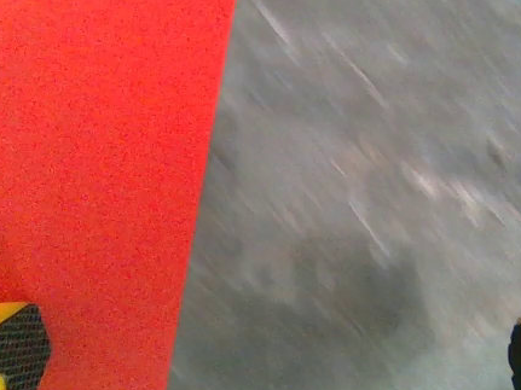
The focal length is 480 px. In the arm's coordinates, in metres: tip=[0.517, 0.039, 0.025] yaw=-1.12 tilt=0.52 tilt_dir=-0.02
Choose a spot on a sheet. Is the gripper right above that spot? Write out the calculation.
Sheet: pixel (44, 115)
Spot straight below the gripper: (262, 324)
Error right in the image ≈ -0.044 m
Error up in the image ≈ 0.046 m
Image right, in the arm's axes = (cos(yaw), sin(yaw)) = (cos(-1.12), sin(-1.12)) = (0.436, -0.900)
Image up, in the arm's axes = (-sin(yaw), cos(yaw)) = (0.900, 0.436)
Move = error right * image right + error up * image up = -0.044 * (0.436, -0.900) + 0.046 * (0.900, 0.436) = (0.022, 0.060) m
New position = tip + move = (0.517, 0.039) + (0.022, 0.060) = (0.539, 0.099) m
Length of the move = sqrt(0.022^2 + 0.060^2) = 0.064 m
Lined up (within 0.02 m)? 0.064 >= 0.02, so no
